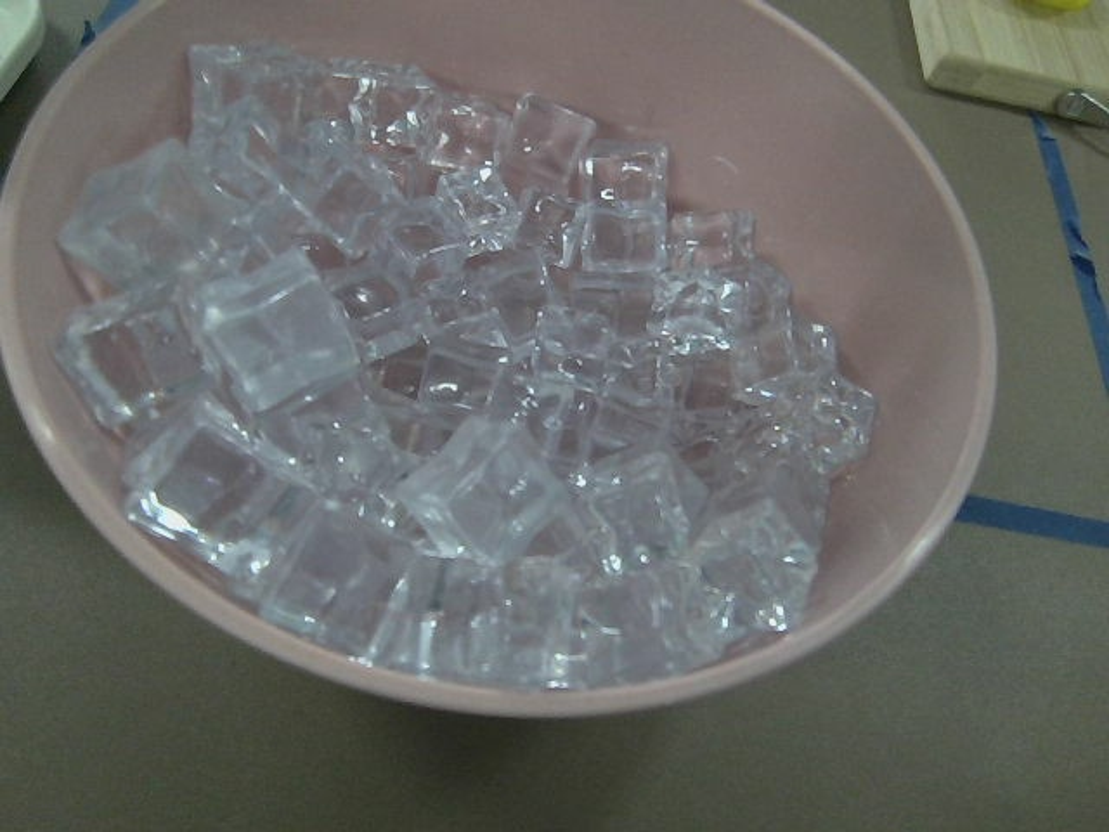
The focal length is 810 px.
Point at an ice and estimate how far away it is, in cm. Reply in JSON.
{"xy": [125, 351], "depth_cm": 15.3}
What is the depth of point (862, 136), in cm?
20.9
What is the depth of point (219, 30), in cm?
19.4
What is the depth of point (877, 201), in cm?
21.0
